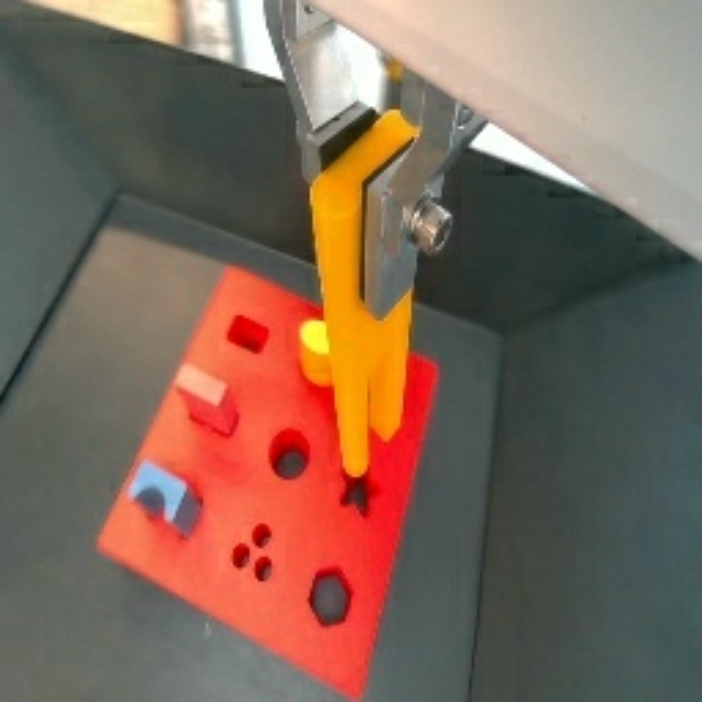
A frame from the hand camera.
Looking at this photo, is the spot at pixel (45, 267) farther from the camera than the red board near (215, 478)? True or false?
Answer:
True
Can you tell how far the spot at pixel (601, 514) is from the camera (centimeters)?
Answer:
34.9 cm
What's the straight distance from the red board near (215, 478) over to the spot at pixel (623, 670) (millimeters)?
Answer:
328 mm
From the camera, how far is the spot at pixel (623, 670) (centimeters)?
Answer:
29.9 cm
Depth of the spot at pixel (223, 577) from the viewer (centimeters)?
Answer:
34.2 cm
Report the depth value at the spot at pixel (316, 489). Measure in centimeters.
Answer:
37.2 cm
